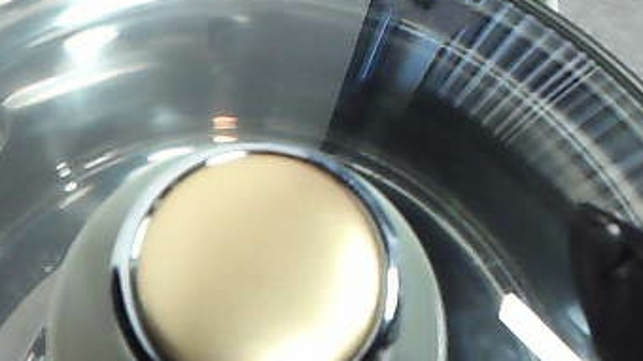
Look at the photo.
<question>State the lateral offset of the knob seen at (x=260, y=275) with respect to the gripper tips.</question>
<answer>Left 0.3 cm</answer>
